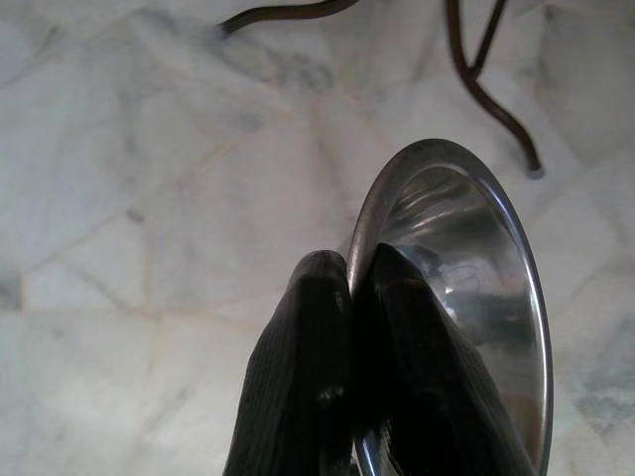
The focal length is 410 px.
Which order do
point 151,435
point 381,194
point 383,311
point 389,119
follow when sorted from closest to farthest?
point 383,311
point 381,194
point 151,435
point 389,119

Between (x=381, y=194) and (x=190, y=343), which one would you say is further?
(x=190, y=343)

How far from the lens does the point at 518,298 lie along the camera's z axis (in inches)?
6.69

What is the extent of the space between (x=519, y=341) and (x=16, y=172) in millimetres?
902

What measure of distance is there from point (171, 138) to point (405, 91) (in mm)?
468

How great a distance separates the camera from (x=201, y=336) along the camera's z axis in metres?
0.663

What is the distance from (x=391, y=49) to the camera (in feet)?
2.662

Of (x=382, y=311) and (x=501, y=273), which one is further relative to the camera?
(x=501, y=273)

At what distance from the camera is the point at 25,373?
63.7 cm

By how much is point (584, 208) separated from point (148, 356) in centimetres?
86.1

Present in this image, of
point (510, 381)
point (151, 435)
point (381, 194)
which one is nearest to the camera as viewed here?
point (381, 194)

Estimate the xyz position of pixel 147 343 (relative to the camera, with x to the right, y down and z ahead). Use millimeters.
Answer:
(-283, 174, 656)

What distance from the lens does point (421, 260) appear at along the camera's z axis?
0.517 feet

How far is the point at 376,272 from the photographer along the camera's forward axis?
0.262 feet

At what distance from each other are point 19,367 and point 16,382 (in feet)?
0.074

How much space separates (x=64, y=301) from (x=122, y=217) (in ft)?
0.544

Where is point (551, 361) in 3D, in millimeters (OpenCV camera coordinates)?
(98, 53, 170)

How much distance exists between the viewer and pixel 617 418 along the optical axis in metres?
0.686

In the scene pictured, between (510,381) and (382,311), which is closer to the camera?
(382,311)

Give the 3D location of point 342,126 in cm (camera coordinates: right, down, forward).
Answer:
(4.4, -21.6, 77.9)

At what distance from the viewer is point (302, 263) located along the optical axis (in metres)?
0.084

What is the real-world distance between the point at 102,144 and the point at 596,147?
3.232 ft

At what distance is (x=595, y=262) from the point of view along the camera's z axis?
30.93 inches
